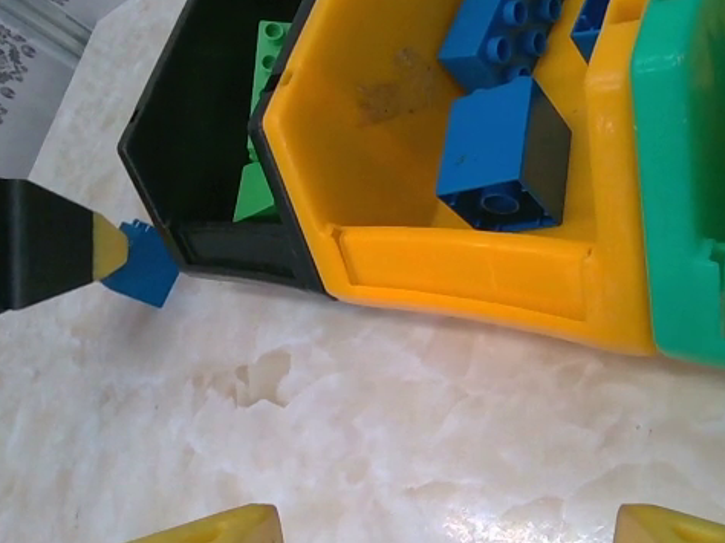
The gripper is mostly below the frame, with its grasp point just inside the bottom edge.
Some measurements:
fingertips—the green bin located at (x=689, y=294) distance?
=> about 2.8 inches
Move the end effector until it points at the orange-yellow bin located at (x=461, y=276) — how far in each direction, sideways and vertical?
=> right 0.2 inches, up 0.2 inches
Need depth of the orange-yellow bin located at (x=461, y=276) from the camera.
=> about 6.9 inches
